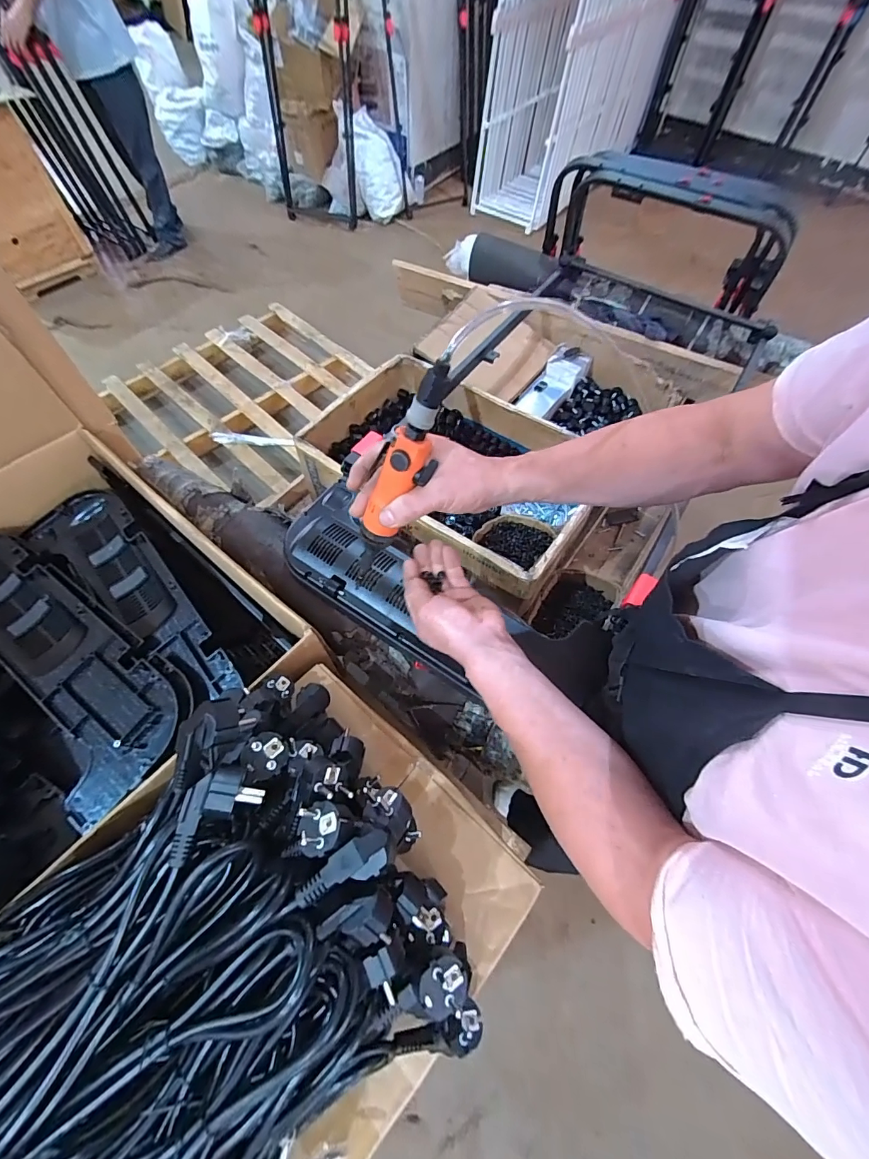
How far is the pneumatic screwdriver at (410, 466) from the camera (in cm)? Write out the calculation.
Opposite edges: (450, 368), (360, 524)
Actual span parallel to the image plane: about 17.5 cm
Span in pixels = sqrt((450 - 360)^2 + (524 - 368)^2) = 180 px
Focal length: about 440 px
Depth = focal length * actual span / span in pixels = 440 * 17.5 / 180 = 42.8 cm
